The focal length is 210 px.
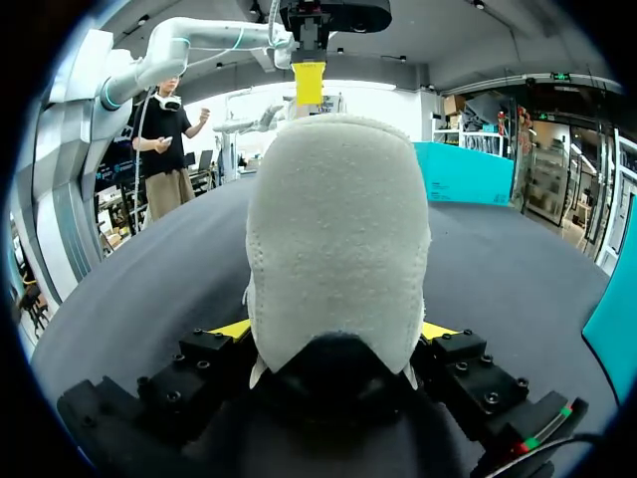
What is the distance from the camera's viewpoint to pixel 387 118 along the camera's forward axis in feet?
13.588

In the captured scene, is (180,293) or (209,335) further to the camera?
(180,293)

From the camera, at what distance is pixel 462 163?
38.7 centimetres

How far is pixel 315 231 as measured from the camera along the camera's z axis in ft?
0.210

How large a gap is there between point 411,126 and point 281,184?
17.632ft

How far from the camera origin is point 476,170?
0.396 meters

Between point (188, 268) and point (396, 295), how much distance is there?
0.234m

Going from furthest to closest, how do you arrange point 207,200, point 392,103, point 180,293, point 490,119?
1. point 392,103
2. point 490,119
3. point 207,200
4. point 180,293

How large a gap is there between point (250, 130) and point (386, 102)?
12.537 feet

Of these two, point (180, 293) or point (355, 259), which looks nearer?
point (355, 259)

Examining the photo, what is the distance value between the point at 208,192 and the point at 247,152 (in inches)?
167.57

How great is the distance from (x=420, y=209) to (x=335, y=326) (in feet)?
0.159

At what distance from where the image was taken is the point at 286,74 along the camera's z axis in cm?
351.2

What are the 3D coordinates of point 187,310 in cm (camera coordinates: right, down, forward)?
(-12.6, 5.6, 14.1)

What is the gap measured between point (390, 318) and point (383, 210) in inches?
1.42

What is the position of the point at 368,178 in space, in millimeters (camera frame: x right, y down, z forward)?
(11, -21, 64)

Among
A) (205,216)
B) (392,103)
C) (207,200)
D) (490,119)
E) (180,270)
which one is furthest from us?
(392,103)

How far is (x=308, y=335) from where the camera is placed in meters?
0.064

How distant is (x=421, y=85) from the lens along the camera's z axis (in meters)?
3.691

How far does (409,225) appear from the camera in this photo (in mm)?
67

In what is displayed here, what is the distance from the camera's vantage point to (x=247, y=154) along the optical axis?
4148mm

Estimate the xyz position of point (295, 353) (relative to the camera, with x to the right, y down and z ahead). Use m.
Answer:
(-0.014, 0.038, 0.066)

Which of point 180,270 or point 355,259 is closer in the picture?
point 355,259
